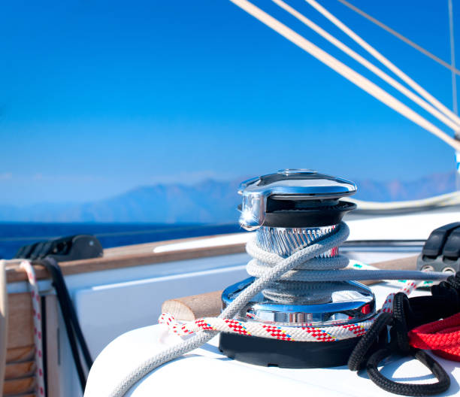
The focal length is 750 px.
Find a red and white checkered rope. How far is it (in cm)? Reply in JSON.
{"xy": [280, 331], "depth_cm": 69.9}
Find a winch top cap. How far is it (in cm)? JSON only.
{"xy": [294, 199], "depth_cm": 71.4}
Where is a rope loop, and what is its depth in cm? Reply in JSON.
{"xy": [408, 386], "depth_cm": 63.0}
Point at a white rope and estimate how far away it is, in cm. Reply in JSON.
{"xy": [252, 292], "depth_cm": 72.1}
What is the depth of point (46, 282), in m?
1.43
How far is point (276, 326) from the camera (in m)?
0.70
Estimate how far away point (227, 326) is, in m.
0.72
